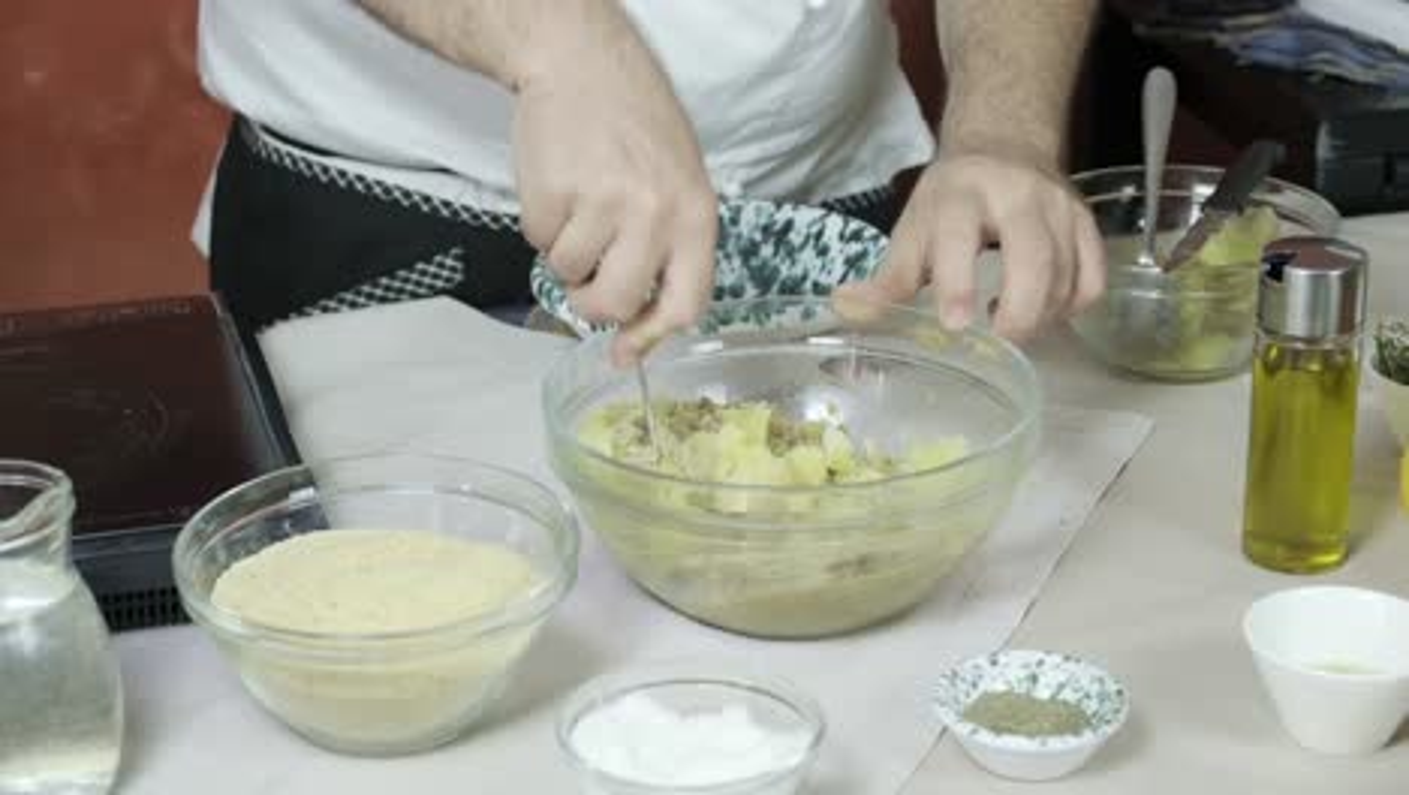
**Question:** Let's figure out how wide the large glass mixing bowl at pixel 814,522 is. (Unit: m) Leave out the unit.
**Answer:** 0.24

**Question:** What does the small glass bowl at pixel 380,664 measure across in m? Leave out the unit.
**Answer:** 0.19

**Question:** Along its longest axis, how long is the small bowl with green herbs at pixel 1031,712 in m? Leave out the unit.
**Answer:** 0.09

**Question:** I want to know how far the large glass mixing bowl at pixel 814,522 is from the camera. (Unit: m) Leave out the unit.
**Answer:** 1.64

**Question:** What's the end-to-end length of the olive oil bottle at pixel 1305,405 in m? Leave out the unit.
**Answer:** 0.17

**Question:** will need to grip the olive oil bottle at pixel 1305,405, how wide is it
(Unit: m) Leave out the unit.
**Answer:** 0.05

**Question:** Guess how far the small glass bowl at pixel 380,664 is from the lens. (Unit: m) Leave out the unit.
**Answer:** 1.55

